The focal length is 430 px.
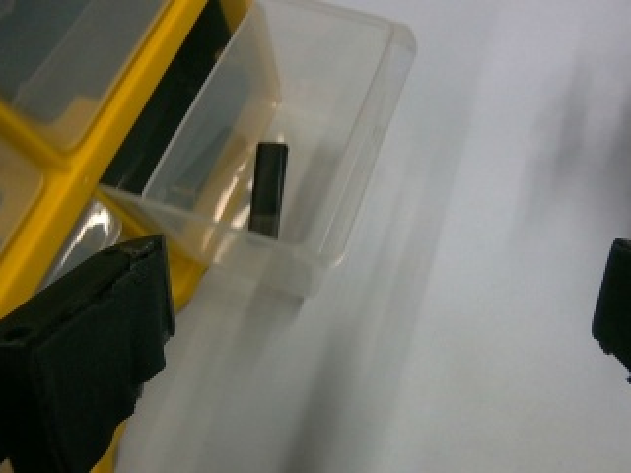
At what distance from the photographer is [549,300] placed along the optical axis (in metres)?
0.239

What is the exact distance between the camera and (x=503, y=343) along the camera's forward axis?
0.231 m

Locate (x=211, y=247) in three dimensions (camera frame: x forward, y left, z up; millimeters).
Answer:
(192, 45, -5)

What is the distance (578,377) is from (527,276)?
0.060m

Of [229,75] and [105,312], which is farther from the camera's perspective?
[229,75]

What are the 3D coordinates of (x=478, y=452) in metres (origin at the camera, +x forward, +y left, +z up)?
(0.212, -0.083, -0.110)

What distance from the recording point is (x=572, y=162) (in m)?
0.271

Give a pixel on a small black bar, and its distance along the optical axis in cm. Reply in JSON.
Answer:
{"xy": [269, 188], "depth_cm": 24.3}

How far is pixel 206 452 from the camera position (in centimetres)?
22.2

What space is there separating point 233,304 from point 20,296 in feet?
0.401

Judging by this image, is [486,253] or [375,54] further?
[486,253]

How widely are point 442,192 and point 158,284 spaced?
0.223m

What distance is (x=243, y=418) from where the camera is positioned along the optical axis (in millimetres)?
227

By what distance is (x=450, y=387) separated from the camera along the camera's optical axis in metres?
0.225

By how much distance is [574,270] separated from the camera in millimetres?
244

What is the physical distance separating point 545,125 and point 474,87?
0.184ft

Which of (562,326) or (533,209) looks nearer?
(562,326)

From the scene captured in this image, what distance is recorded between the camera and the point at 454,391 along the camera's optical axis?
224 mm
